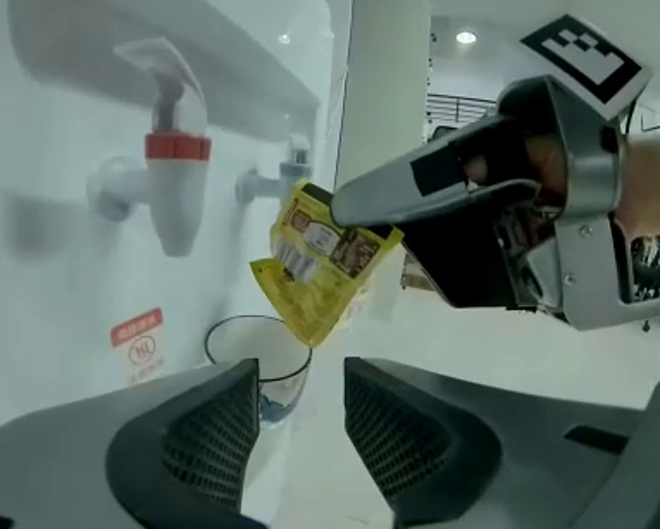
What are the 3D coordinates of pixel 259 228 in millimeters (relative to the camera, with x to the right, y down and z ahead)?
(-59, -30, 209)

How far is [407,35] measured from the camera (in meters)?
1.088

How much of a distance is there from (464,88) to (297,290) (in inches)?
273.02

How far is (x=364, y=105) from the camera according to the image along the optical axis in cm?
125.0

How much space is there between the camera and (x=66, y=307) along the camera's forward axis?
76 millimetres

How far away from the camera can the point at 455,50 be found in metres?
4.398

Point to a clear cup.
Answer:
(257, 355)

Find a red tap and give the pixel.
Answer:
(176,168)

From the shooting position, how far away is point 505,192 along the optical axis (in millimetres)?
109

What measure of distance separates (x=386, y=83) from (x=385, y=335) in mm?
1359

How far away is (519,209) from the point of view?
0.120m

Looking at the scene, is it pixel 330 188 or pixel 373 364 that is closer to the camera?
pixel 373 364

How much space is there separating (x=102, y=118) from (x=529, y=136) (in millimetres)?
187

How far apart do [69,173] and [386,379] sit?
0.137 metres

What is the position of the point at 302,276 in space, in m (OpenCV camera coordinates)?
(-0.016, 0.007, 0.152)

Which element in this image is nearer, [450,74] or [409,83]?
[409,83]

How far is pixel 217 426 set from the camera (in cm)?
7.6

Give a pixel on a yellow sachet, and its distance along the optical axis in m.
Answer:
(316, 262), 0.148 m

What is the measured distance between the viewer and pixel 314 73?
187mm

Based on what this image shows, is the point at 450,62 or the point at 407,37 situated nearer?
the point at 407,37
